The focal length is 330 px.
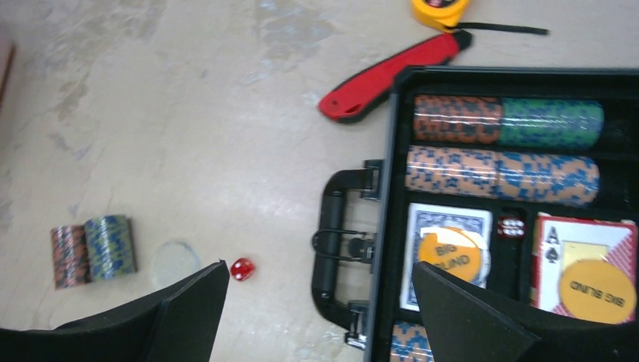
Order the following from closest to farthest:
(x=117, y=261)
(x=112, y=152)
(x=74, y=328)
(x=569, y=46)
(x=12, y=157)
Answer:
(x=74, y=328), (x=569, y=46), (x=117, y=261), (x=112, y=152), (x=12, y=157)

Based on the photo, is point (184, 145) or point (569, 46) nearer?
point (569, 46)

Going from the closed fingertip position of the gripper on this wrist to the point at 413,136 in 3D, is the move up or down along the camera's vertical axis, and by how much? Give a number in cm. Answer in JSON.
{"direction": "up", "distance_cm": 7.8}

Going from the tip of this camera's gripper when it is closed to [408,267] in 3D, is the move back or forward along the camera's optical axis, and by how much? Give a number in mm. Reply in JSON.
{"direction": "forward", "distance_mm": 129}

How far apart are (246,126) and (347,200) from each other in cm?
14.0

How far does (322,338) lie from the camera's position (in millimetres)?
315

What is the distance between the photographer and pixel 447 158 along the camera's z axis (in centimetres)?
26.4

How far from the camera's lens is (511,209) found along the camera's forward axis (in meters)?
0.273

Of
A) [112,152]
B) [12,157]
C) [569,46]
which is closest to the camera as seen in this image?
[569,46]

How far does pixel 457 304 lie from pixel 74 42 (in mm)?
552

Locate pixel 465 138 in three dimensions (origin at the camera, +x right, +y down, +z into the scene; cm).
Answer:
(11.6, -3.9, 27.1)

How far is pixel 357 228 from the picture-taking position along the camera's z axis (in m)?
0.314

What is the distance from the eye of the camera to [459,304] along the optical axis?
97mm

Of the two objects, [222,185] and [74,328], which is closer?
[74,328]

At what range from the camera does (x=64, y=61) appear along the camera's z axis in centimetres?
43.3

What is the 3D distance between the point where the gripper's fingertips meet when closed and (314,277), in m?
0.170

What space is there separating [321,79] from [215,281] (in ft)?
0.880

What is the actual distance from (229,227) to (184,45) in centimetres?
22.7

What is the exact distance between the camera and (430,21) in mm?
317

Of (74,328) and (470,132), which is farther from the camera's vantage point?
(470,132)

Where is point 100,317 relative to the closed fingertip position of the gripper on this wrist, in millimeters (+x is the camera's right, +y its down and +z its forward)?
(-51, -4, -69)

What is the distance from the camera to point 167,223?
369 mm

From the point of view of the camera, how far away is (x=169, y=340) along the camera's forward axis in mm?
87

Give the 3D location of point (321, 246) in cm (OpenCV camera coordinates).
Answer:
(-0.4, 5.8, 30.6)

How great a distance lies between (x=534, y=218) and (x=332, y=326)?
20.3 centimetres

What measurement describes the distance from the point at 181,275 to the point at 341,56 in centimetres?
29.2

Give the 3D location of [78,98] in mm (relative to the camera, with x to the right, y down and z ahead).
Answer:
(-320, -112, 420)
